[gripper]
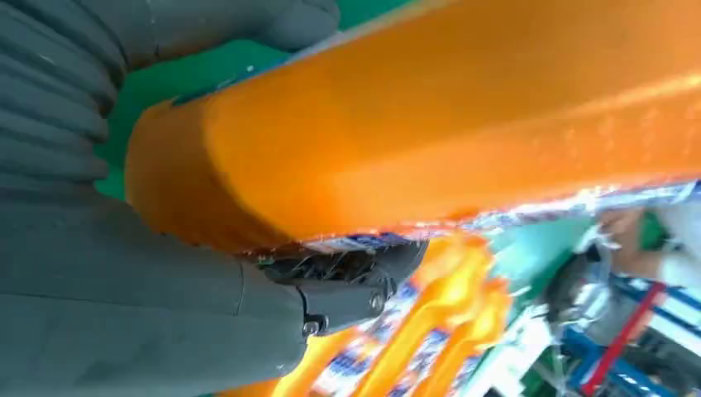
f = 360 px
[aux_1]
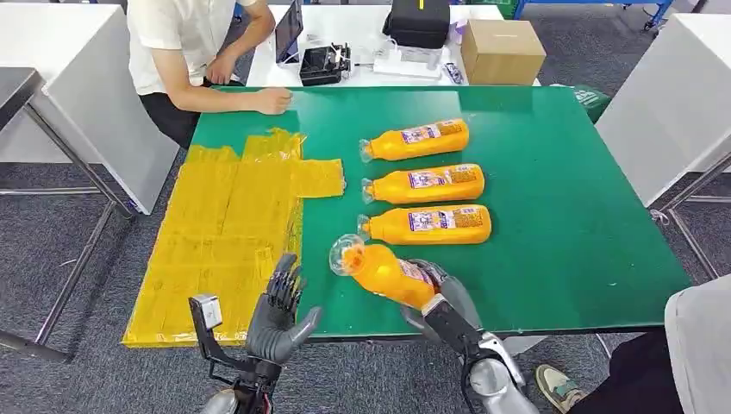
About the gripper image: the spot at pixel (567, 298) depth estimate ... 70.9 cm
